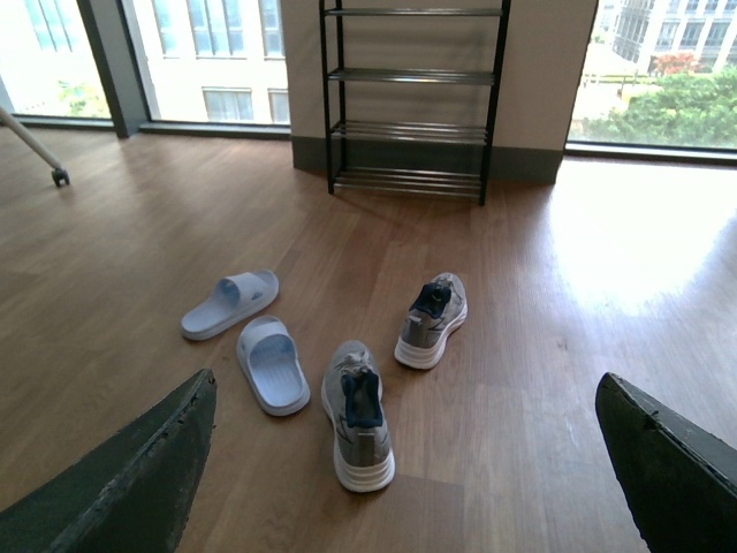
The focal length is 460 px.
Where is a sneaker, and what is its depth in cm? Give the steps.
Location: (351, 380)
Edge pixels: (332, 421), (383, 411)
Apparent span = sqrt((383 - 332)^2 + (421 - 411)^2) = 52 px
Real span ≈ 7.4 cm
Distance from the camera = focal length * real span / apparent span = 460 * 7.4 / 52 = 65.5 cm
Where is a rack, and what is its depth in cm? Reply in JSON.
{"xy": [343, 175], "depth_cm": 163.7}
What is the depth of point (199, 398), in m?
0.090
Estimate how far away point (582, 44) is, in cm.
133.9
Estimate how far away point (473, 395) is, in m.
0.771
